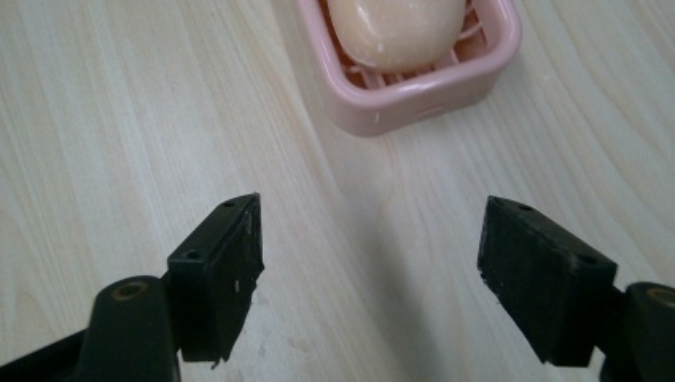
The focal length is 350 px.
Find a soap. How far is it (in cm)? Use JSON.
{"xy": [395, 27], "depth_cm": 13.3}
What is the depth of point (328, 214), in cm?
16.5
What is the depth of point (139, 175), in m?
0.173
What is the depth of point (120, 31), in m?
0.187
